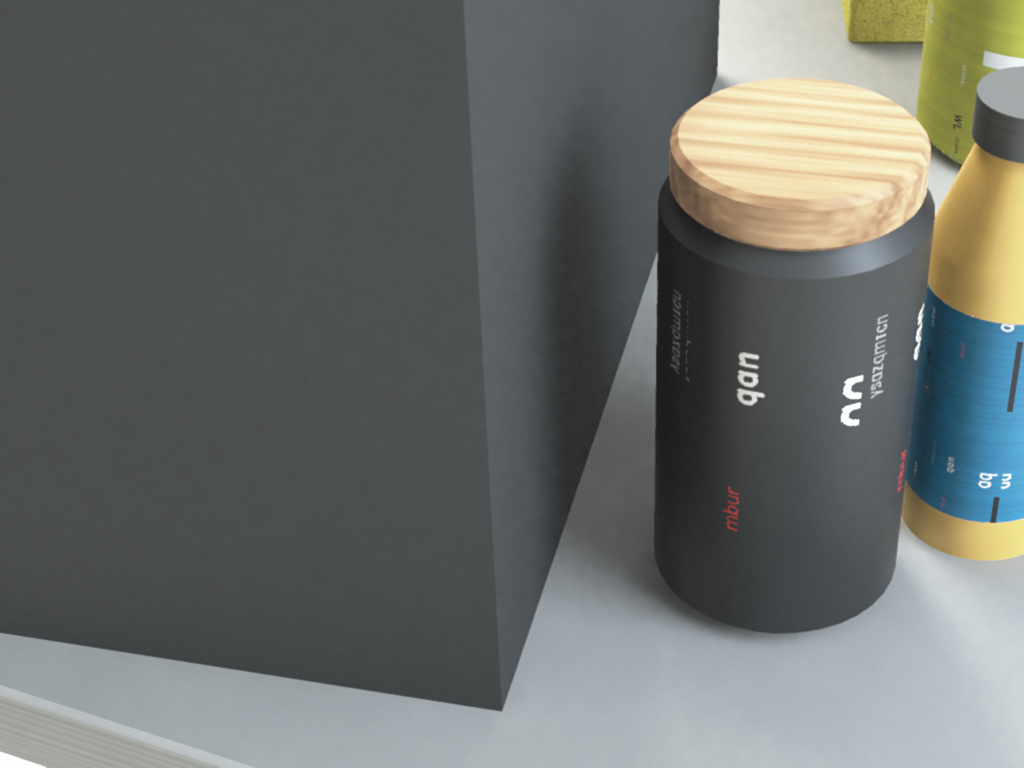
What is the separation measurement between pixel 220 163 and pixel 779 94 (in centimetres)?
15.4

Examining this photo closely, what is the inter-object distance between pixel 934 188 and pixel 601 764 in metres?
0.322

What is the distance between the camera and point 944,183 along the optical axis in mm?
751

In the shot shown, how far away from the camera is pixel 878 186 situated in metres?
0.472

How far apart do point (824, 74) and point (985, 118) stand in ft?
1.062

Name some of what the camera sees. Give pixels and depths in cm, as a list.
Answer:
- jar (788,349): 49.0 cm

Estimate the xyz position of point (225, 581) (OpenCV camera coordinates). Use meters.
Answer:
(-0.079, 0.054, 0.532)

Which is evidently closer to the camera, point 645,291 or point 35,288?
point 35,288

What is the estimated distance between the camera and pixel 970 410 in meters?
0.548

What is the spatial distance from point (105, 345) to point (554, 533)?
0.158 meters

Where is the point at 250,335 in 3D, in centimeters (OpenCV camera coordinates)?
(-6.4, -1.2, 47.7)

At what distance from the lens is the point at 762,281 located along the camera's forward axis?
0.479 metres

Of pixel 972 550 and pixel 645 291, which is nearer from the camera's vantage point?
pixel 972 550

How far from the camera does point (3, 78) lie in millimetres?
449

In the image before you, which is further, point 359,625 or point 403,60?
point 359,625

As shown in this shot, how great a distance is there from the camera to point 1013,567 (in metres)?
0.576

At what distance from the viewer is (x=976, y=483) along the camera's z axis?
22.13 inches

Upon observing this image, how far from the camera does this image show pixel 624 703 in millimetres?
537
